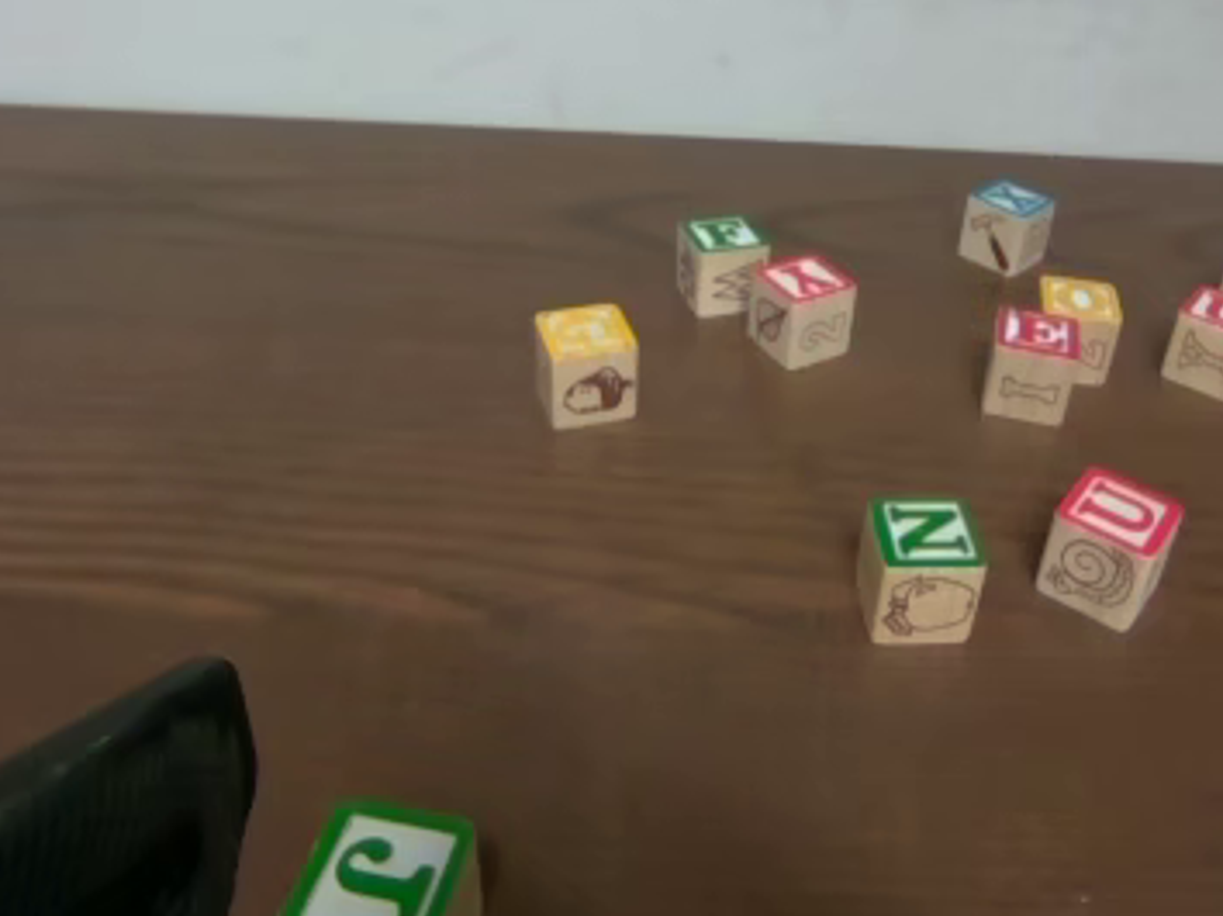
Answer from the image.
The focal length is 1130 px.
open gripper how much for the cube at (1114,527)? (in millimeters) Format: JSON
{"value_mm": 32}
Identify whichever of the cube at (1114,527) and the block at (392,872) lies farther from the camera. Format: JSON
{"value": "cube"}
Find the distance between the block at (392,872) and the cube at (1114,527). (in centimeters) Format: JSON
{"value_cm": 20.7}
